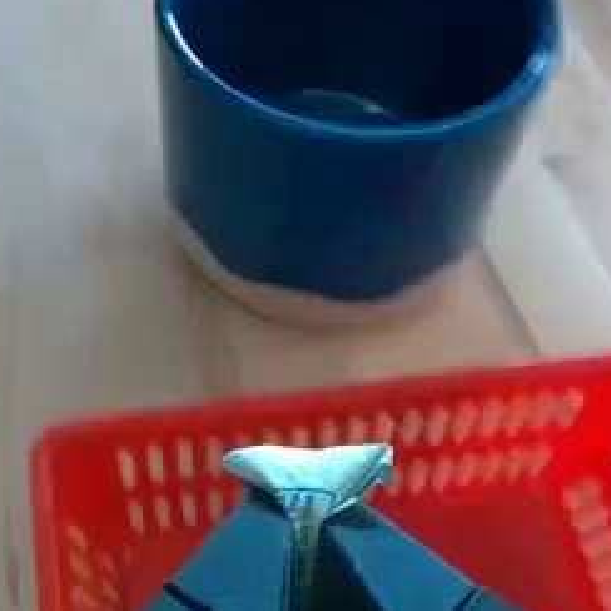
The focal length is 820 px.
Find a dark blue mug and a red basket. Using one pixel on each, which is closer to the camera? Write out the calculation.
Dark blue mug: pixel (356, 56), depth ≈ 27.4 cm
Red basket: pixel (557, 487), depth ≈ 22.8 cm
Compare the depths: 22.8 < 27.4
Answer: red basket
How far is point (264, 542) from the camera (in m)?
0.087
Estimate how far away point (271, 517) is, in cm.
9.5
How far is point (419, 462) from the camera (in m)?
0.214
